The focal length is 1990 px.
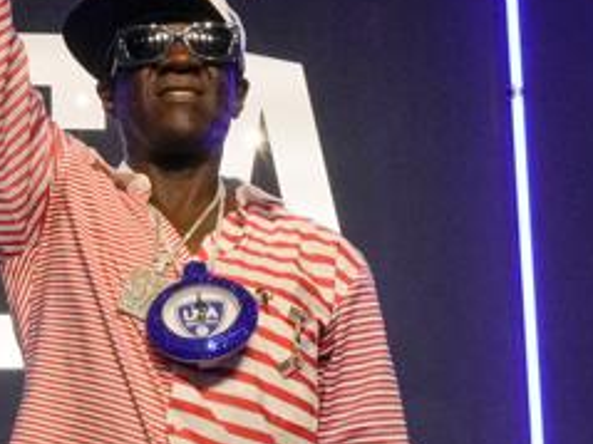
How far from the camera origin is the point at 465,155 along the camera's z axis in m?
4.06

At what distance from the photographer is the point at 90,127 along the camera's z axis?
3945 millimetres

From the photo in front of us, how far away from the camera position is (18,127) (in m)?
1.88

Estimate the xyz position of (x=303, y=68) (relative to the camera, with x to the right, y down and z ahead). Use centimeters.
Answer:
(2, -31, 403)

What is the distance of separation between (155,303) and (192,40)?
1.06 feet

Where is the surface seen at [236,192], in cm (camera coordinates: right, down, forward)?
(-6, -3, 211)

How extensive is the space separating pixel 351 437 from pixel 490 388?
2.00m

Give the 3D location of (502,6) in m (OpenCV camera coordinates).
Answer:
(0.43, -0.45, 4.13)

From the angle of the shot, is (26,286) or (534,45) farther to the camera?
(534,45)

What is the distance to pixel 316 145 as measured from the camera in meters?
4.00

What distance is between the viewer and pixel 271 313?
6.44ft

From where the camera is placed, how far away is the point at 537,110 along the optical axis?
162 inches

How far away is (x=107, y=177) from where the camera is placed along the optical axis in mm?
2044

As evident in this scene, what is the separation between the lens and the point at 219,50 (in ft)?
6.84

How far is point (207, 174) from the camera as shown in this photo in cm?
211

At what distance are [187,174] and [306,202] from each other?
1.87m

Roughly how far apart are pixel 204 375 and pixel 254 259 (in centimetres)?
17

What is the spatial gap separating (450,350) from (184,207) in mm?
1940

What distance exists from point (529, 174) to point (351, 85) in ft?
1.35
